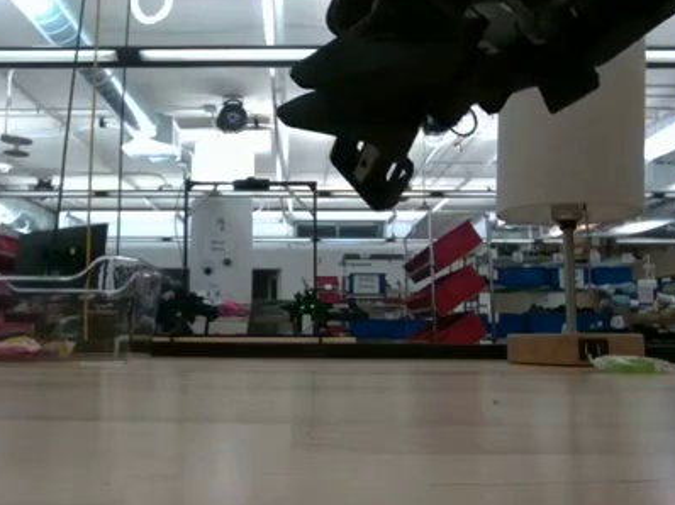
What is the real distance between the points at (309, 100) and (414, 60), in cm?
5.3
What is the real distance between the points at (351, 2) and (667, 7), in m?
0.186
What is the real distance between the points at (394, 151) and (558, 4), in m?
0.138
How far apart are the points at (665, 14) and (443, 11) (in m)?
0.174
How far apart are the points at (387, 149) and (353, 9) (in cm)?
9.6
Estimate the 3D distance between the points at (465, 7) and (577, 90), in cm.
13.6
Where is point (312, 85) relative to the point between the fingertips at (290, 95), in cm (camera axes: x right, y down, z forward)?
1.0, -0.2, -0.8
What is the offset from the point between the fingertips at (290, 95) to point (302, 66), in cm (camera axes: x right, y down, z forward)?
0.5, -1.1, -0.8
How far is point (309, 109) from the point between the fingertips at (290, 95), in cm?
1.5
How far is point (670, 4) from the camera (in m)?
0.327
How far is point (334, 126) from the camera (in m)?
0.275
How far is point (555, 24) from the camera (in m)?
0.317
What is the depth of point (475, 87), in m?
0.294
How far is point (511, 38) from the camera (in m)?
0.297
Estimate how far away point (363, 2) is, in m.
0.323
